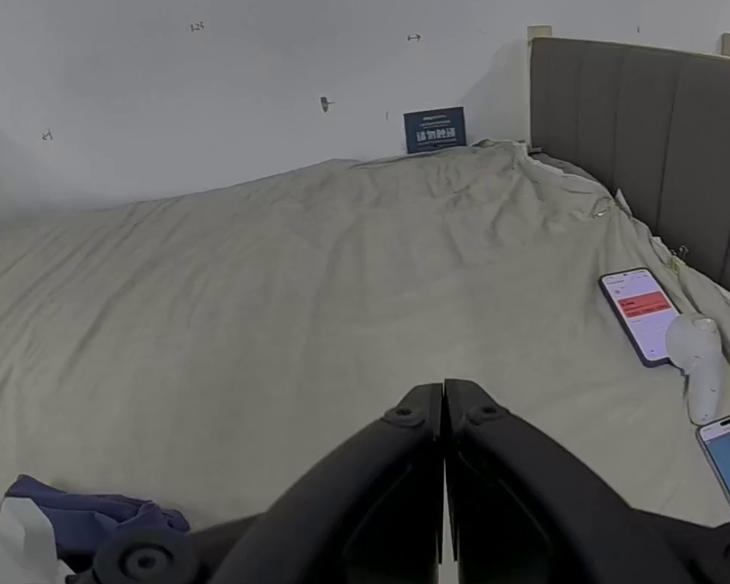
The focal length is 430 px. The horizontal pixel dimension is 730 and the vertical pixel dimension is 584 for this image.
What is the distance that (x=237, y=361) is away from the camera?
545 mm

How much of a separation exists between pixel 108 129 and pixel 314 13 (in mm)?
744

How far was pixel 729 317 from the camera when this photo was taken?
36.0 cm

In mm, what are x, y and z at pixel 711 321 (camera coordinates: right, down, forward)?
(353, 50, 345)

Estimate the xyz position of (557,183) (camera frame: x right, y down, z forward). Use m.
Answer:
(0.376, -0.206, 0.755)

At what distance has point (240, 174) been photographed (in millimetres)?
1232

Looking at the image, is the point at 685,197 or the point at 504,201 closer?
the point at 685,197

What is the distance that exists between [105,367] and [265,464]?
0.316 meters

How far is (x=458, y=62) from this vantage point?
105.1cm

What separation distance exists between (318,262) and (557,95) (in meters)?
0.655

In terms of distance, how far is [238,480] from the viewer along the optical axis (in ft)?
1.323

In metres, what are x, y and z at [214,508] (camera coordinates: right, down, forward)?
(-0.152, 0.215, 0.379)

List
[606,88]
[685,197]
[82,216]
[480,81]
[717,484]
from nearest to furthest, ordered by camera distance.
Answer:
[717,484] < [685,197] < [606,88] < [480,81] < [82,216]

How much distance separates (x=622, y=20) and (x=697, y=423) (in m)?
1.244

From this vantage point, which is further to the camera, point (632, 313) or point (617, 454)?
point (632, 313)

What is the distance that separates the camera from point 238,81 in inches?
42.60

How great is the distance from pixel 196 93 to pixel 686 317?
126.3 cm

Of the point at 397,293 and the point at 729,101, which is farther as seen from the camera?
the point at 397,293

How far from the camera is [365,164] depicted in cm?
112.5

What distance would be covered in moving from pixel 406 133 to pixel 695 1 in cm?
112.4

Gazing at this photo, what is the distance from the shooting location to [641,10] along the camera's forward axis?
36.16 inches

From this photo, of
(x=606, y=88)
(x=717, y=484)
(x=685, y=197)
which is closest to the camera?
(x=717, y=484)

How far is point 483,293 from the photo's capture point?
1.837ft
